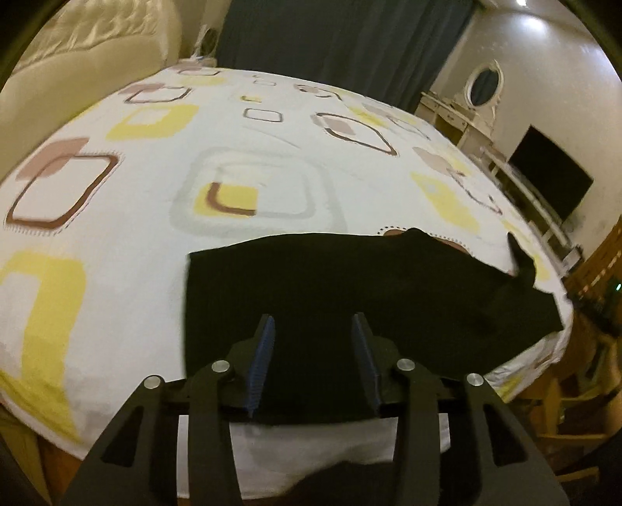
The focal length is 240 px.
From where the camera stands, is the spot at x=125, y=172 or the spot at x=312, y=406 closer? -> The spot at x=312, y=406
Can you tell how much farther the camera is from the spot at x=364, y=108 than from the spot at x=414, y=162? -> 350mm
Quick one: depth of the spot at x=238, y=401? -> 63mm
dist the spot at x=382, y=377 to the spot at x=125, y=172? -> 436mm
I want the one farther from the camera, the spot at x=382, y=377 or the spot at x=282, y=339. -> The spot at x=282, y=339
